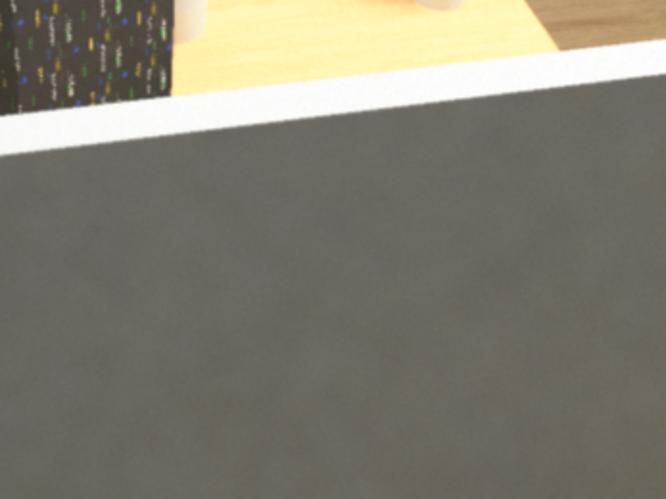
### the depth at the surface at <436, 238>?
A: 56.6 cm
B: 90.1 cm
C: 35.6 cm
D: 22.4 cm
A

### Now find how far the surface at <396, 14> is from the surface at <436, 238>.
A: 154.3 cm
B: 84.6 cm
B

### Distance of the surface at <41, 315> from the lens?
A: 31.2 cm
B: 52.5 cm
B

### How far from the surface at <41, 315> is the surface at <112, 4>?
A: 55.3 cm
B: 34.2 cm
A

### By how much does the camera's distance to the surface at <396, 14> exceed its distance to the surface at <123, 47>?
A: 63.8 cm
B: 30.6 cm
B

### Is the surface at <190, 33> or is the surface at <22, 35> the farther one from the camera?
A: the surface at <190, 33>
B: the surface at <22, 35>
A

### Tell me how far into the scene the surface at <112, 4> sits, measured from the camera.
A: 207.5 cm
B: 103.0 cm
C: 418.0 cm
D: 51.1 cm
B

